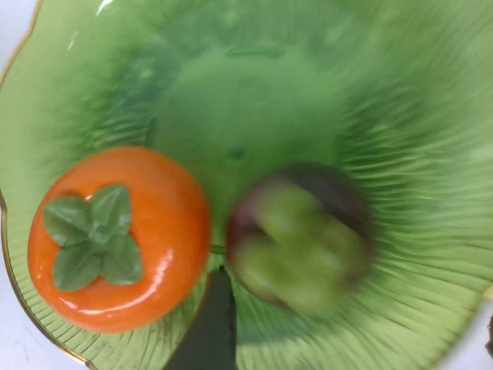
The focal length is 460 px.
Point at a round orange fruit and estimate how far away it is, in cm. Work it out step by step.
Position in the image: (154, 241)
Edge pixels: (58, 313), (181, 167)
Size in the image = sqrt((181 - 58)^2 + (313 - 167)^2) = 191 px
Actual size ≈ 8.5 cm
Distance from the camera = focal length * actual size / size in the image = 460 * 8.5 / 191 = 20.5 cm
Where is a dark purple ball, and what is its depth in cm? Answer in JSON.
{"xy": [298, 236], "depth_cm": 16.5}
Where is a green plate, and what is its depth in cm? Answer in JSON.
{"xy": [257, 77], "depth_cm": 23.9}
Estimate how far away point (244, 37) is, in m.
0.242
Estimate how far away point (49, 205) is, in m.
0.203
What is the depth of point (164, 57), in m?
0.256
